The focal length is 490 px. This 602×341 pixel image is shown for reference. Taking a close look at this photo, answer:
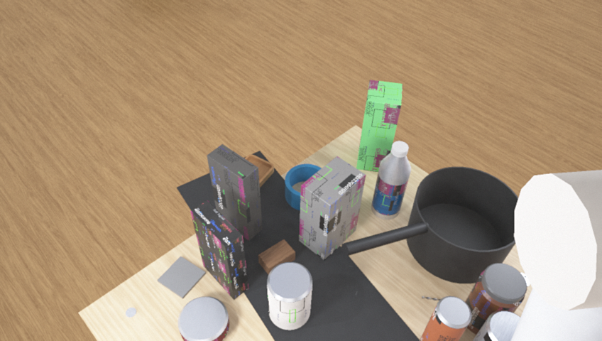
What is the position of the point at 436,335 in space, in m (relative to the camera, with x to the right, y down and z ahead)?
(0.213, 0.258, 0.759)

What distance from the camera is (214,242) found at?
2.598 ft

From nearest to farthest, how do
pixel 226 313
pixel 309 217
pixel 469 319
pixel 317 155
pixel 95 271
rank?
pixel 469 319, pixel 226 313, pixel 309 217, pixel 317 155, pixel 95 271

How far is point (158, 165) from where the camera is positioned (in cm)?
239.5

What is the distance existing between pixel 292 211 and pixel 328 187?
199 mm

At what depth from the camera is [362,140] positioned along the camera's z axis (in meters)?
1.04

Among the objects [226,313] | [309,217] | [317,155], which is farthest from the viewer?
[317,155]

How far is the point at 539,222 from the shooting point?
0.37 meters

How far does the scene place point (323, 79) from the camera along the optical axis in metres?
2.89

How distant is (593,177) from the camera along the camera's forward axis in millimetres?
337

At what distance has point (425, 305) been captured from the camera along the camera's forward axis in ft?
2.91

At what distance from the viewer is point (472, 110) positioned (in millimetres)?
2728

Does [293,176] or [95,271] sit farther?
[95,271]

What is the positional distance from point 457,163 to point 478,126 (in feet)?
1.09

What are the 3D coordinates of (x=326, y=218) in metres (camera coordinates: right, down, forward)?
(0.045, 0.084, 0.850)

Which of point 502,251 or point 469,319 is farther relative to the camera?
point 502,251

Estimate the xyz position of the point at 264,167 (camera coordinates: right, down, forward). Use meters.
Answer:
(-0.083, -0.007, 1.105)

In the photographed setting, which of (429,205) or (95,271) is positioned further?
(95,271)

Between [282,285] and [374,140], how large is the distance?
15.80 inches

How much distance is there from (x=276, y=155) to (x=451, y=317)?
5.860 ft

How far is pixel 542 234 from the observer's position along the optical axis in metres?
0.36

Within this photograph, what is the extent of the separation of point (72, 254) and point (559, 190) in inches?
81.73

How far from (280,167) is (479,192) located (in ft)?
4.88
